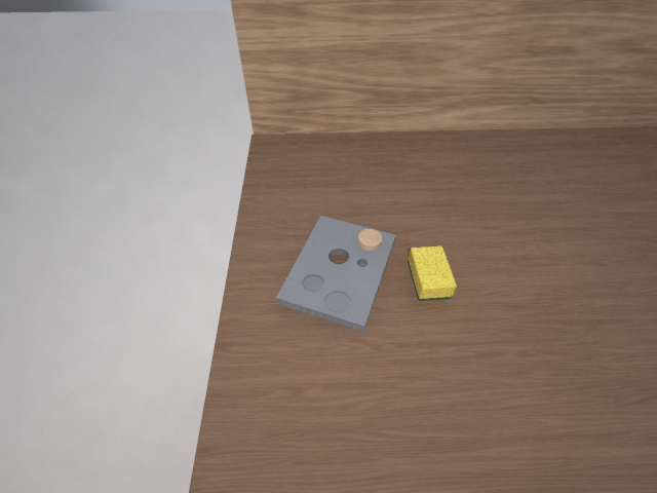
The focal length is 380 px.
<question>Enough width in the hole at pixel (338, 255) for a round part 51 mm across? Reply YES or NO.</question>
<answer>NO.</answer>
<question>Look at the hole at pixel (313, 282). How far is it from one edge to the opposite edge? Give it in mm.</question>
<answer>35</answer>
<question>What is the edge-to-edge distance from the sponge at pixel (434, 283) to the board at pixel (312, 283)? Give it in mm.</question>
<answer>33</answer>
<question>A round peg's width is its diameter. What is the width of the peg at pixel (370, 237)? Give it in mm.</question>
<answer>42</answer>
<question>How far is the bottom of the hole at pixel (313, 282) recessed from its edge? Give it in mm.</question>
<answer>5</answer>
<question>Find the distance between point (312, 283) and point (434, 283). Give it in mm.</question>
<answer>195</answer>
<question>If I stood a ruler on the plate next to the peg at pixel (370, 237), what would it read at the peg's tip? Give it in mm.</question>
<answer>12</answer>
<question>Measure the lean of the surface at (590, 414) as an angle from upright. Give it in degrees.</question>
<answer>90</answer>
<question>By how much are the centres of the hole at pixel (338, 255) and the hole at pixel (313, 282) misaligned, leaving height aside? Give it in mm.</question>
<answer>71</answer>
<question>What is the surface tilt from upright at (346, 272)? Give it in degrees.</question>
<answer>90</answer>
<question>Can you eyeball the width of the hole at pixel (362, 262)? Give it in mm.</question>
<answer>17</answer>
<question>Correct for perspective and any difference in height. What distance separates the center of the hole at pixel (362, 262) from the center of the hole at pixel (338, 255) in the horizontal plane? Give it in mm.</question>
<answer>43</answer>
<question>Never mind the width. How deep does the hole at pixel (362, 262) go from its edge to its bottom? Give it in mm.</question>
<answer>11</answer>
